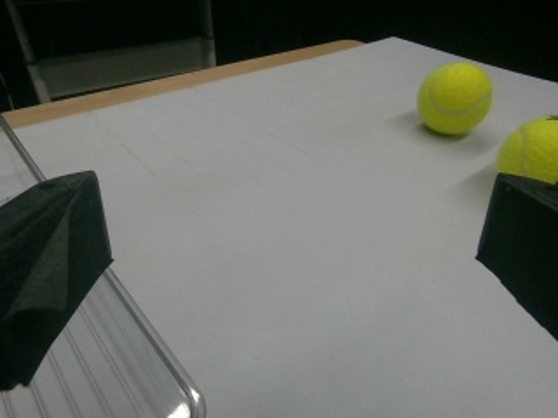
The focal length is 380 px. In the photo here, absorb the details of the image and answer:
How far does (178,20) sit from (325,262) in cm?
163.3

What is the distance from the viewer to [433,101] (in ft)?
1.14

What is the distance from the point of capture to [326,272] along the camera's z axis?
22.7 centimetres

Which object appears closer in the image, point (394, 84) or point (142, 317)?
point (142, 317)

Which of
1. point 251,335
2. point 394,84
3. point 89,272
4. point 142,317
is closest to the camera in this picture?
point 89,272

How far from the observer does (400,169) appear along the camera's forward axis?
322 millimetres

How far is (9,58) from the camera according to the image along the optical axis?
1.29m

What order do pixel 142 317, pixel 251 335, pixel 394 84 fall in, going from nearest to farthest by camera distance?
pixel 142 317 < pixel 251 335 < pixel 394 84

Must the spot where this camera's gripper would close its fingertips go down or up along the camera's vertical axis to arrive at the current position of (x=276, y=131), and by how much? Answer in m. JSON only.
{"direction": "up", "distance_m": 0.071}

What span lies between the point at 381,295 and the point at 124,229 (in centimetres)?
16.9

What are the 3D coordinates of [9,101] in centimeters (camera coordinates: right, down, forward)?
(-97.4, -38.8, 135.4)

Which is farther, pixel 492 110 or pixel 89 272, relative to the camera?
pixel 492 110

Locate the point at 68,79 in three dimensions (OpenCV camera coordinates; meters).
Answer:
(-0.797, -0.493, 1.424)

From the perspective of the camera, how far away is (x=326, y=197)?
287mm

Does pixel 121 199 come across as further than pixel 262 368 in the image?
Yes

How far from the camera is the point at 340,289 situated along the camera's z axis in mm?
217

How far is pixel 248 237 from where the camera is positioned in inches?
9.80

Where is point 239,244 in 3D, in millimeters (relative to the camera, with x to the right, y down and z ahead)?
(-25, 23, 244)

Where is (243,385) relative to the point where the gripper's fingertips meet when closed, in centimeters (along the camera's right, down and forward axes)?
(-2.0, 8.5, 6.3)

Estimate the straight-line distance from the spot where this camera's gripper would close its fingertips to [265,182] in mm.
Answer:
195

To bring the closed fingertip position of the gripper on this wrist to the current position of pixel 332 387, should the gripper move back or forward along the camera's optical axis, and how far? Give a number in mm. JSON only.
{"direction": "forward", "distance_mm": 64}

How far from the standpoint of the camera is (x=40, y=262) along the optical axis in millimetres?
63

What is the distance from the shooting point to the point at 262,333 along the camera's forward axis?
0.19 meters

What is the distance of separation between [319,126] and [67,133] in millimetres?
243

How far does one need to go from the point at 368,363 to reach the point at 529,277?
4.87 inches

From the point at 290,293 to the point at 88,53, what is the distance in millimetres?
1553

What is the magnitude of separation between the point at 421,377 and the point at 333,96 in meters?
0.34
